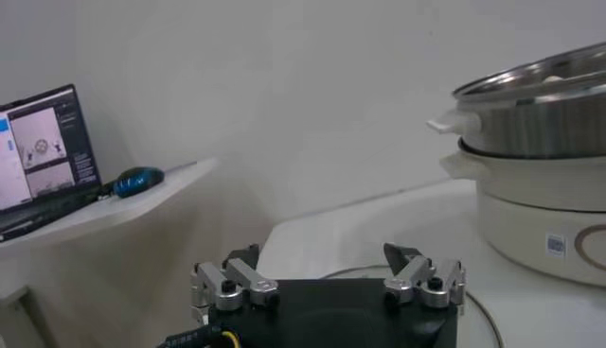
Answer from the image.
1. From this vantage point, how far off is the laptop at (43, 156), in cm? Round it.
71 centimetres
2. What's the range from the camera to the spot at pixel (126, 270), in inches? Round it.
34 inches
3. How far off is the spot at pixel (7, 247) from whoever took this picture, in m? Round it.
0.40 metres
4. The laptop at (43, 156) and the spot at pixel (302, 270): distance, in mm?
664 millimetres
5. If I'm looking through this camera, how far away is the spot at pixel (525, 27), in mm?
618 millimetres
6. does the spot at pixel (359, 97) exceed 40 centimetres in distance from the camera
yes
